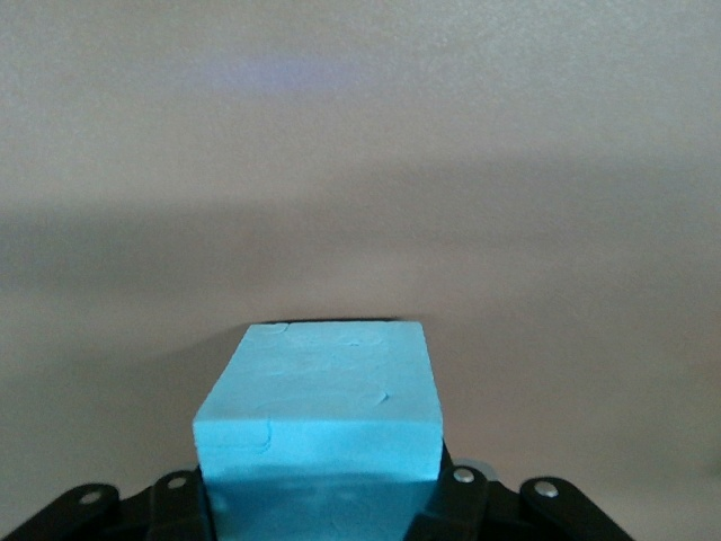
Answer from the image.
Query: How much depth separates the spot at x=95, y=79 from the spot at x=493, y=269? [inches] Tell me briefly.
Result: Something like 1.1 in.
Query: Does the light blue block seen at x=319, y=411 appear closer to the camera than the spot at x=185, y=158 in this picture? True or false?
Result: True.
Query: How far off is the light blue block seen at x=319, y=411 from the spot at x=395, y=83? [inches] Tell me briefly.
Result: Approximately 4.1 in.
